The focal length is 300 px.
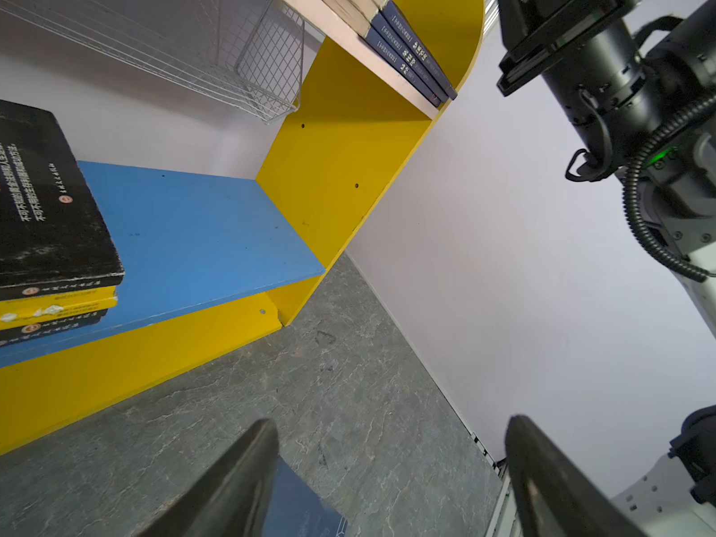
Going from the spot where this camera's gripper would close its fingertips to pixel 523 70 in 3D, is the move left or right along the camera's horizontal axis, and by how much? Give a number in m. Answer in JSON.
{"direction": "right", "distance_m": 0.123}

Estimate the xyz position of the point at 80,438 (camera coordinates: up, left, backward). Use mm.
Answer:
(-153, 265, -320)

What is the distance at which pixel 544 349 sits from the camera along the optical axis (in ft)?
1.979

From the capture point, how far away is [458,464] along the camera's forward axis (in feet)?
1.886

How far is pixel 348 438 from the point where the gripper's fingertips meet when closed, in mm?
433

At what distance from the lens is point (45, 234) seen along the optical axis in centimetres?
20.4

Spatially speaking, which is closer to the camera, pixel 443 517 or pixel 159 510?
pixel 159 510

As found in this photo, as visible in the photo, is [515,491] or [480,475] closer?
[515,491]

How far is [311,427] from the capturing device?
1.502 ft

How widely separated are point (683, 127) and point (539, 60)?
116 mm

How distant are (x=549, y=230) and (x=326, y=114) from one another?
0.490m

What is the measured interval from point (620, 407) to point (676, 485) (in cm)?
32.4

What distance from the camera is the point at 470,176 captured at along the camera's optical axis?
2.265 feet

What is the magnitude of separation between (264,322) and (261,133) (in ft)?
1.106

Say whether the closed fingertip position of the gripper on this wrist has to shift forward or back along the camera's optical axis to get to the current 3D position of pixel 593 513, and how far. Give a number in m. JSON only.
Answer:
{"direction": "back", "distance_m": 0.039}

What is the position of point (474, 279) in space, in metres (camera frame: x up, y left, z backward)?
(-0.023, -0.275, -0.686)

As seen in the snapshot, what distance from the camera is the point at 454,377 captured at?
712mm

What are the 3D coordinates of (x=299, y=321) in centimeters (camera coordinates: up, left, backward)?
(-9.3, 10.8, -58.6)

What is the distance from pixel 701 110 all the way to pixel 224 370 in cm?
55.1

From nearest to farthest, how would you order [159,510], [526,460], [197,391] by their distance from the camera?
[526,460] < [159,510] < [197,391]

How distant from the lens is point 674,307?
484 mm

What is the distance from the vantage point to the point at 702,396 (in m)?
0.466

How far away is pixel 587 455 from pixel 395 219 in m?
0.638

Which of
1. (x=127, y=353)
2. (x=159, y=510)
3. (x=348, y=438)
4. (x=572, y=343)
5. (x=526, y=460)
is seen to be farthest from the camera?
(x=572, y=343)

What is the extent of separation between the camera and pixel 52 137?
243mm

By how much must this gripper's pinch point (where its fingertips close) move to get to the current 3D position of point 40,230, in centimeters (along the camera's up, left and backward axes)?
(7.2, 20.1, -11.0)

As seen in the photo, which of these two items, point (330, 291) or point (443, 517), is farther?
point (330, 291)
